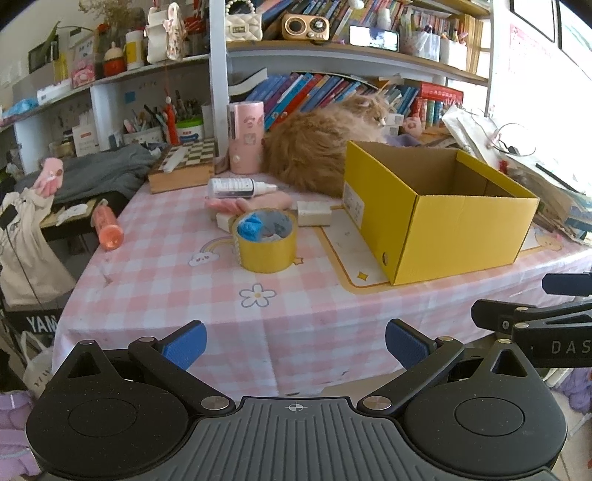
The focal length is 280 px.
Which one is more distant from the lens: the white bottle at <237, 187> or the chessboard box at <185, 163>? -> chessboard box
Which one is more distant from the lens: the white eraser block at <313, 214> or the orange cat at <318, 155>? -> orange cat
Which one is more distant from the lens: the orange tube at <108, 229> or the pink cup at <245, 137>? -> pink cup
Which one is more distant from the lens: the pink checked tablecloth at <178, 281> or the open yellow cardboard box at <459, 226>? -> pink checked tablecloth
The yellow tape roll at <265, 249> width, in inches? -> 2.9
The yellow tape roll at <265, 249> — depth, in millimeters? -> 321
